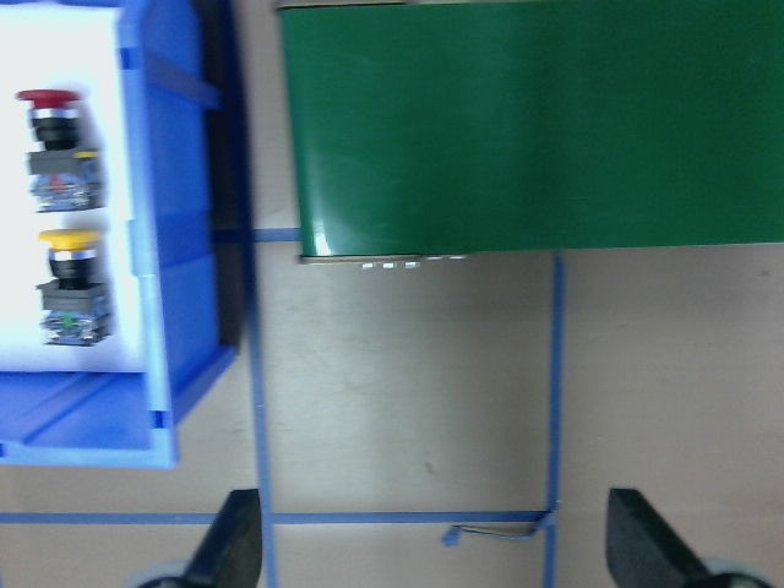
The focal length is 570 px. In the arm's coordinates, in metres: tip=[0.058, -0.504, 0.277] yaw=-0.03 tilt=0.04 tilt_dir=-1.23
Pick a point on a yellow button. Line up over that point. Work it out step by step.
Yellow button: at (64, 239)
Spot straight below the gripper: (408, 313)
Gap right in the picture ≈ -0.230 m
Gap up in the picture ≈ 0.065 m
Picture right, in the arm's axes = (cos(yaw), sin(yaw)) = (cos(-0.03), sin(-0.03)) = (1.000, -0.030)
Picture up, in the arm's axes = (-sin(yaw), cos(yaw)) = (0.030, 1.000)
Move = gap right × picture right + gap up × picture up = -0.230 × (1.000, -0.030) + 0.065 × (0.030, 1.000) = (-0.228, 0.072) m
New position = tip + move = (0.058, -0.504) + (-0.228, 0.072) = (-0.170, -0.432) m
Length of the move = √((-0.228)² + 0.072²) = 0.239 m
Lined up already (within 0.02 m)? 0.239 ≥ 0.02, so no
